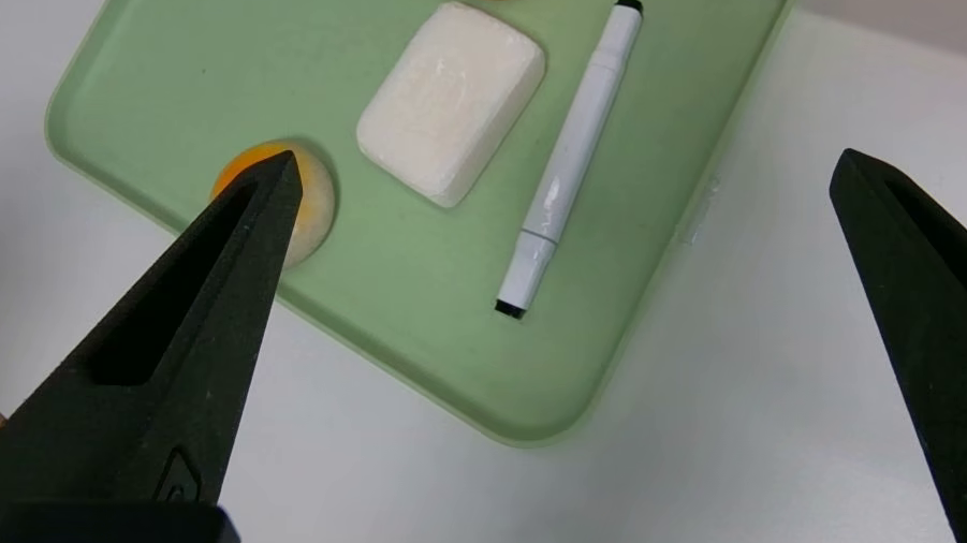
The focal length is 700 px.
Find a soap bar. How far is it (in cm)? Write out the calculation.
Location: (457, 89)
Endpoints: (399, 178), (501, 21)
Span in pixels = sqrt((501 - 399)^2 + (178 - 21)^2) = 187 px
Real span: about 8.6 cm
Distance from the camera = focal length * real span / span in pixels = 700 * 8.6 / 187 = 32.2 cm
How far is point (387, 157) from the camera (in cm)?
32.2
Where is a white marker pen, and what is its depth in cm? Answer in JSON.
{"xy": [581, 130], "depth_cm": 30.7}
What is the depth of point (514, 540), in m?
0.288
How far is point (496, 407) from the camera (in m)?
0.303
